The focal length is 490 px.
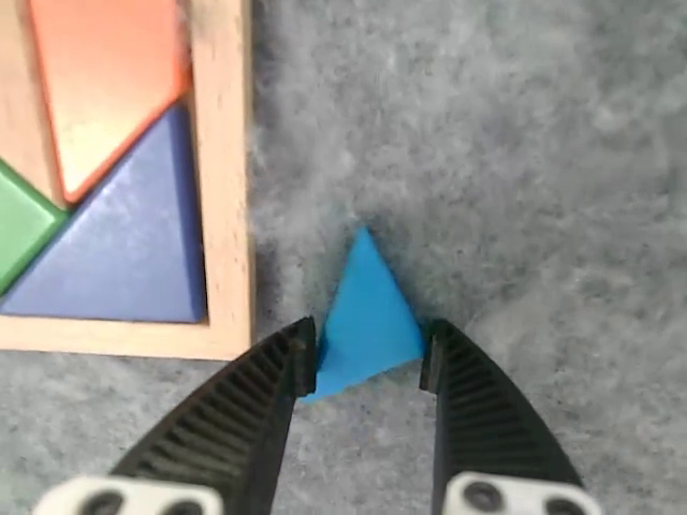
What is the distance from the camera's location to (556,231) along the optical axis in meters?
0.117

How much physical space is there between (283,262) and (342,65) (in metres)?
0.048

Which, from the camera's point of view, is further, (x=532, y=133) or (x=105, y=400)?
(x=105, y=400)

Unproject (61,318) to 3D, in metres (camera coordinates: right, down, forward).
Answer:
(-0.069, 0.016, 0.122)

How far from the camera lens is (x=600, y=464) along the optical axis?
0.483 ft

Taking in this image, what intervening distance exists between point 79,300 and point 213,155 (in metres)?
0.051

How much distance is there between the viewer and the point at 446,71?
0.102 meters

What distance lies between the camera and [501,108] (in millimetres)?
105

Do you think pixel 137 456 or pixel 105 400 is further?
pixel 105 400

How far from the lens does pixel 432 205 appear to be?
11.5cm

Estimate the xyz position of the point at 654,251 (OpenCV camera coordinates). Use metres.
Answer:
(0.077, 0.000, 0.119)

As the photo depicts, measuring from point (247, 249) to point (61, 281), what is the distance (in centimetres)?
4.6

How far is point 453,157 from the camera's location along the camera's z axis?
0.360 feet

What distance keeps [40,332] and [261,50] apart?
0.289 feet

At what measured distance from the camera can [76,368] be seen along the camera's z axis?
0.436 ft

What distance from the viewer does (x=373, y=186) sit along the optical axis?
0.113 meters

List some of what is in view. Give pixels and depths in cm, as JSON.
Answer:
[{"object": "wooden tray", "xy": [223, 161], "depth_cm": 10.8}, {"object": "little light blue triangle", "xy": [367, 295], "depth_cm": 11.9}, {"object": "dark blue triangle", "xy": [141, 237], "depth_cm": 11.5}]

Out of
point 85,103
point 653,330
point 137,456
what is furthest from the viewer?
point 653,330
